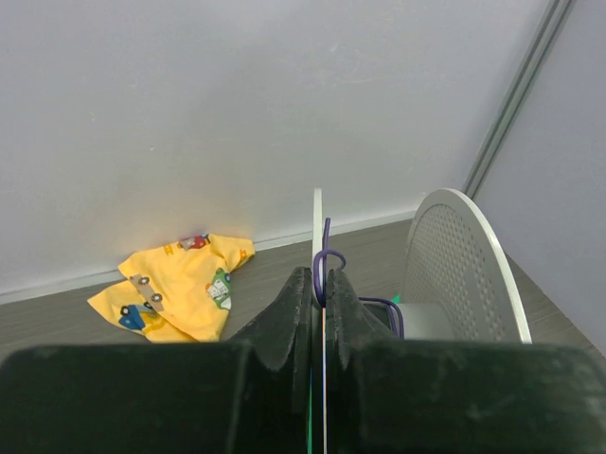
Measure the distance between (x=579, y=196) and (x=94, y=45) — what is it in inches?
32.35

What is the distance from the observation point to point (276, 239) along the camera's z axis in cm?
84.5

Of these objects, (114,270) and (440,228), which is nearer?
(440,228)

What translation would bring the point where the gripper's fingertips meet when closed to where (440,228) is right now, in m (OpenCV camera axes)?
(0.065, -0.018, 0.056)

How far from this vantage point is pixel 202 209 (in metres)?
0.74

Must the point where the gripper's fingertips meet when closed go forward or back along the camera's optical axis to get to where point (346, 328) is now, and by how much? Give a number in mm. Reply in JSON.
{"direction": "back", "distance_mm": 60}

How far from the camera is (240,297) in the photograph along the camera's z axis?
733 mm

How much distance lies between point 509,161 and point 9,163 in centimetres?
90.3

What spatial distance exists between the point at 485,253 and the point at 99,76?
0.54 meters

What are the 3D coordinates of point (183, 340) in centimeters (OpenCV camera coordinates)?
(-18.4, 17.5, 63.9)

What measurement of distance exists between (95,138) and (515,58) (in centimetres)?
75.3

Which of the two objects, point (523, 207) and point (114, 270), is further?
point (523, 207)

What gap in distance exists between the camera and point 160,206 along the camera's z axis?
27.81 inches

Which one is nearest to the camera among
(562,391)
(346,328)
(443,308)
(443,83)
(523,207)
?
(562,391)

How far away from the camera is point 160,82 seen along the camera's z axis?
0.57 meters

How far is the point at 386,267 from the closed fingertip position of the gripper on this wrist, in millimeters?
696

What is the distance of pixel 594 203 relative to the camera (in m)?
0.71

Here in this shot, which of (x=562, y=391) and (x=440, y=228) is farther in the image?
(x=440, y=228)

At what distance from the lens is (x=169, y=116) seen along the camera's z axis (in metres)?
0.60

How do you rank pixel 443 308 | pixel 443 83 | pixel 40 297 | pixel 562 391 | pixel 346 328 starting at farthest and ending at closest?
pixel 443 83 > pixel 40 297 > pixel 443 308 > pixel 346 328 > pixel 562 391

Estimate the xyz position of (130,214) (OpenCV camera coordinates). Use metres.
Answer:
(-0.286, -0.021, 0.694)

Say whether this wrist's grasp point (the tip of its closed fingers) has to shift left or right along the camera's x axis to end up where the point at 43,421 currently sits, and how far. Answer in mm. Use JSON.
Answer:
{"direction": "left", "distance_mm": 24}

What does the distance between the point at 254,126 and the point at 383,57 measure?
23.9cm

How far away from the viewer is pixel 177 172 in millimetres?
673

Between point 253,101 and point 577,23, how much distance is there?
582mm

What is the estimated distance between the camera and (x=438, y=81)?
0.74m

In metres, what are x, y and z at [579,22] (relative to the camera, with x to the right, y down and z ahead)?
(0.482, -0.358, 0.686)
